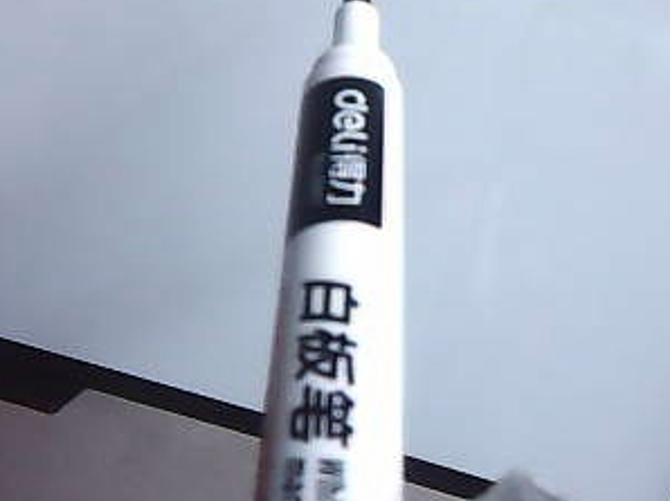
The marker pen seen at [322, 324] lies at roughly 111 millimetres from the camera.
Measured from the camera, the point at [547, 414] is 494 millimetres away.
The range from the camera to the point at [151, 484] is 1451 millimetres.
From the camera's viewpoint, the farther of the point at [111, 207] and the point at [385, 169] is the point at [111, 207].
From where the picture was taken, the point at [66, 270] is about 528 millimetres away.
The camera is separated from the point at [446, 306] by 478 millimetres.
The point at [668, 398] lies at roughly 471 millimetres from the camera.
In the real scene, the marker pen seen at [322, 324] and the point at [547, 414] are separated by 403 millimetres, point to point.
